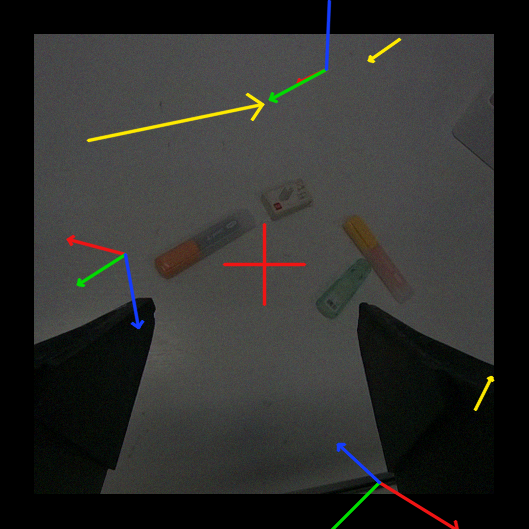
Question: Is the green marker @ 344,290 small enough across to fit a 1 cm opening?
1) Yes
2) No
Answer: 2

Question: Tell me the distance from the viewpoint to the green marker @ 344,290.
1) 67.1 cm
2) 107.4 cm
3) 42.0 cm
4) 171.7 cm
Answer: 3

